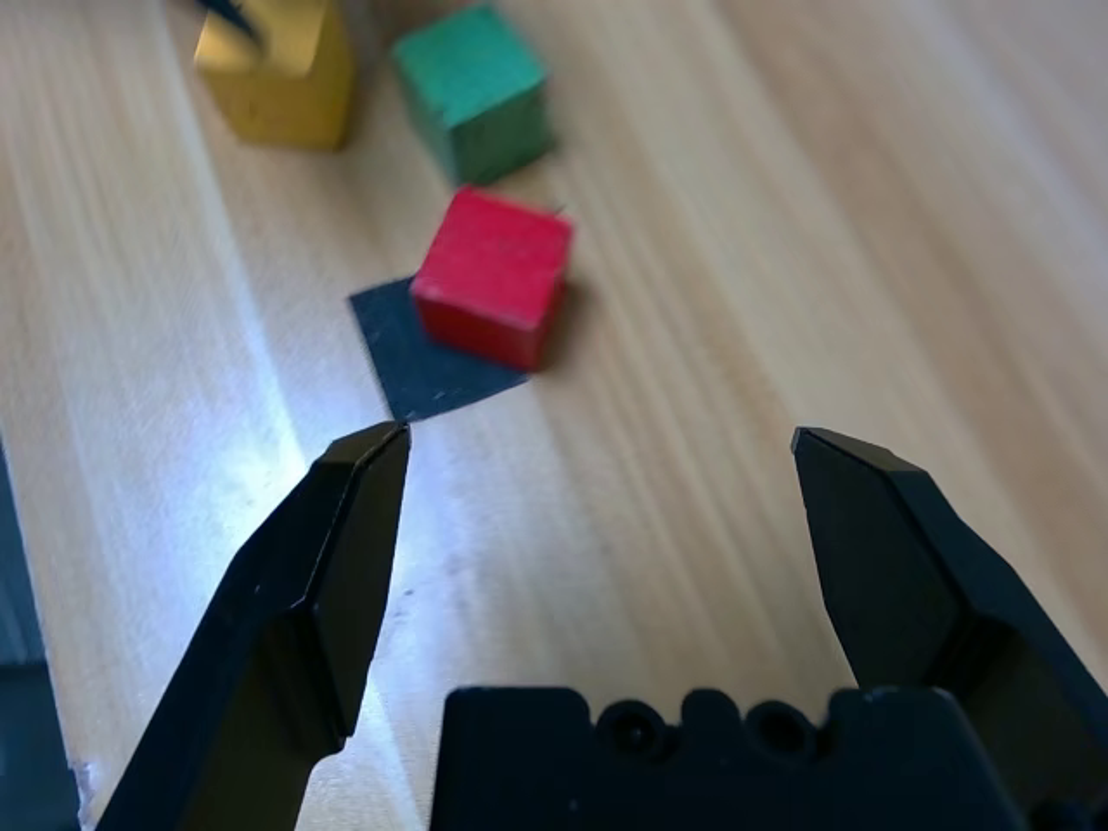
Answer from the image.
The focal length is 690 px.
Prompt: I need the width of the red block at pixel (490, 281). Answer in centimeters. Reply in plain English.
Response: Side to side, the width of the red block at pixel (490, 281) is about 4.1cm.

